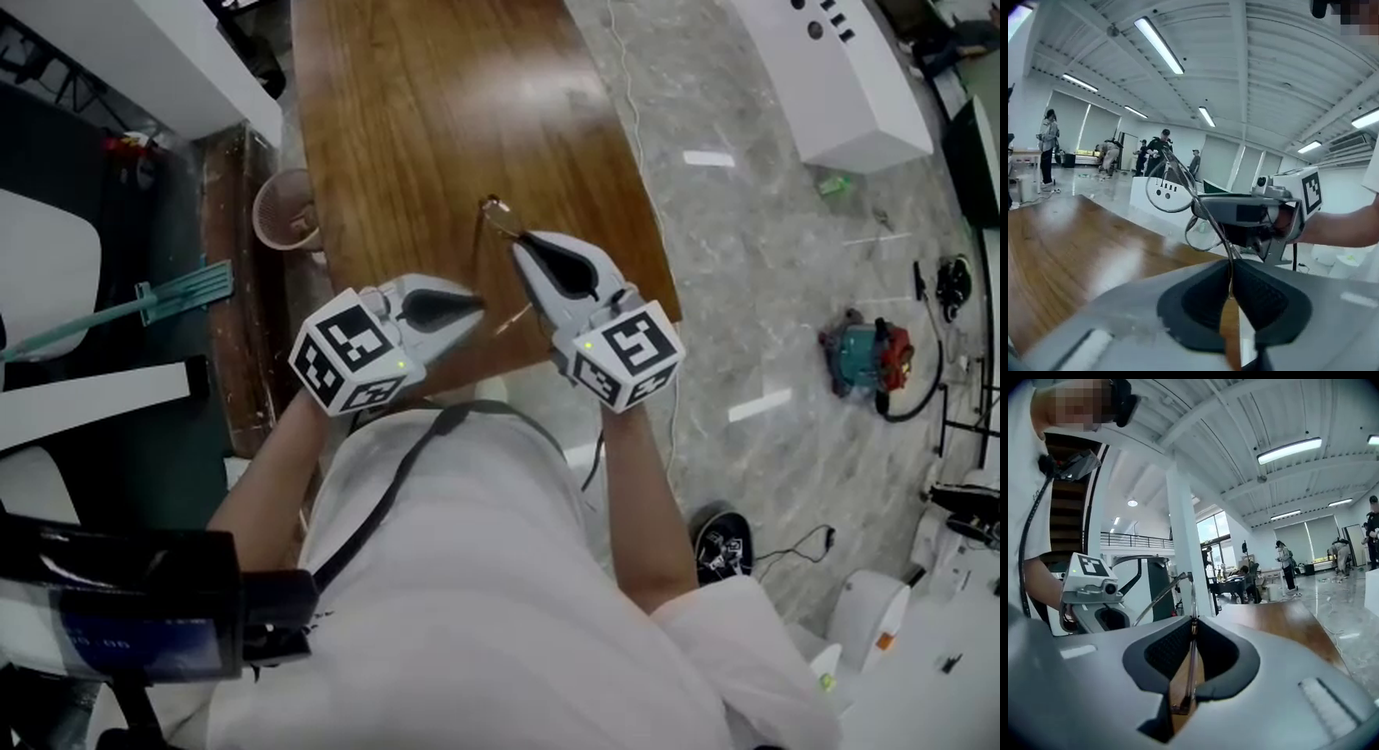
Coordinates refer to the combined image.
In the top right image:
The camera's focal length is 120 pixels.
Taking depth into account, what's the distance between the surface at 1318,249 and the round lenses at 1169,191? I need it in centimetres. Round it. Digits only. 341
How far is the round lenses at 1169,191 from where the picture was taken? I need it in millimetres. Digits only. 2238
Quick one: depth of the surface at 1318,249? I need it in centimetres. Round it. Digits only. 160
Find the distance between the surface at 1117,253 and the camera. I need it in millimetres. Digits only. 382
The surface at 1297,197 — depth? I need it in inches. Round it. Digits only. 5
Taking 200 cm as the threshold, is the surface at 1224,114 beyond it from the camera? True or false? true
